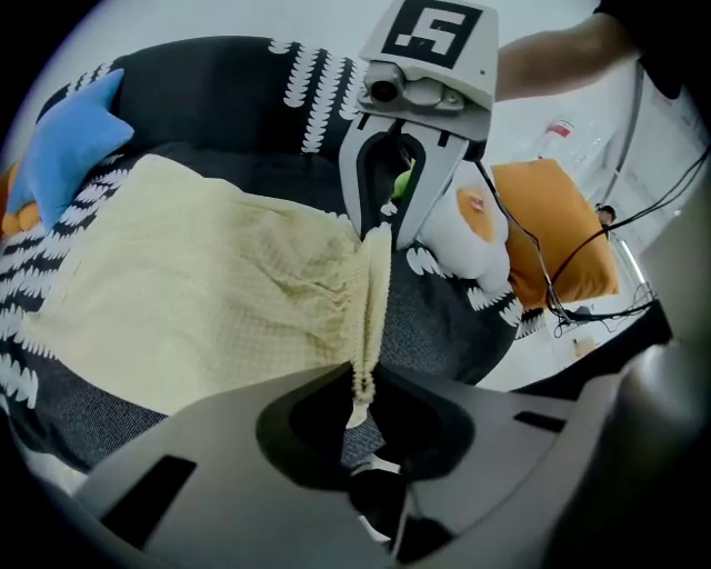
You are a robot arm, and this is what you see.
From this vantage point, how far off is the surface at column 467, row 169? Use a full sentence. The distance between the camera and the surface at column 467, row 169 comes out to 28.9 centimeters.
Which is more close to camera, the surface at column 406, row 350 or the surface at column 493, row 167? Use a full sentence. Checking the surface at column 406, row 350 against the surface at column 493, row 167, the one with less depth is the surface at column 406, row 350.
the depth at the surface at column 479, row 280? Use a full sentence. Along the camera's viewing axis, the surface at column 479, row 280 is 27.9 centimeters out.
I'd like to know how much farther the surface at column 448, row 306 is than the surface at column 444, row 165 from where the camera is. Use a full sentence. The difference in camera distance, the surface at column 448, row 306 minus the surface at column 444, row 165, is 13.0 centimeters.
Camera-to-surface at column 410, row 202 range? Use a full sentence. The distance between the lens and the surface at column 410, row 202 is 11.5 centimeters.
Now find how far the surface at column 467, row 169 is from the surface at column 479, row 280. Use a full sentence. Taking depth into account, the surface at column 479, row 280 and the surface at column 467, row 169 are 24.8 centimeters apart.
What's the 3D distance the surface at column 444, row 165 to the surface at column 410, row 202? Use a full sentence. Between the surface at column 444, row 165 and the surface at column 410, row 202, the distance is 3.6 centimeters.
